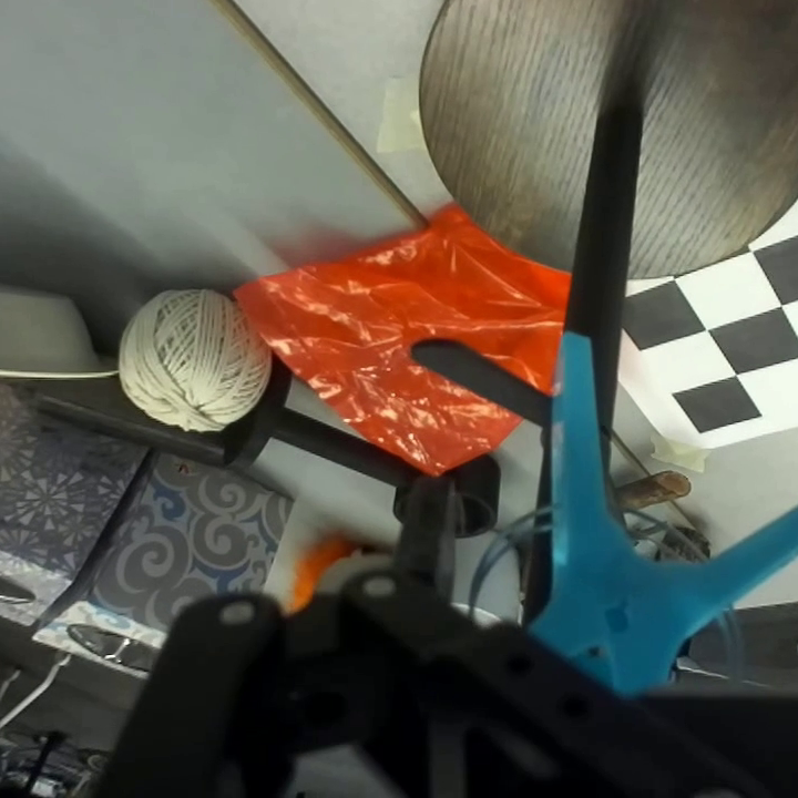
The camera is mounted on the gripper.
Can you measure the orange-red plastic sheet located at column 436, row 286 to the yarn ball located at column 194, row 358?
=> 134 mm
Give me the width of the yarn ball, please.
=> 75 mm
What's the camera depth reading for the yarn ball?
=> 424 mm
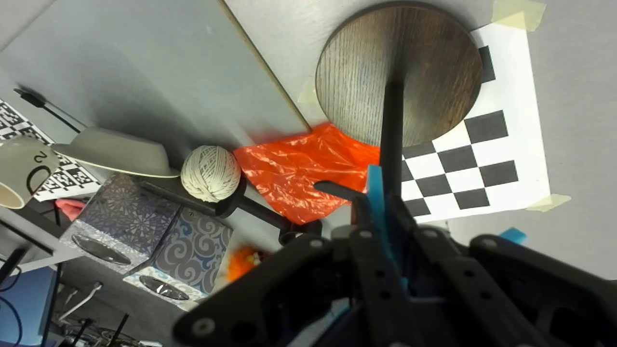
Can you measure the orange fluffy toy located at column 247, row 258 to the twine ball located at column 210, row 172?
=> 283 mm
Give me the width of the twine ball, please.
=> 76 mm
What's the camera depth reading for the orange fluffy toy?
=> 694 mm
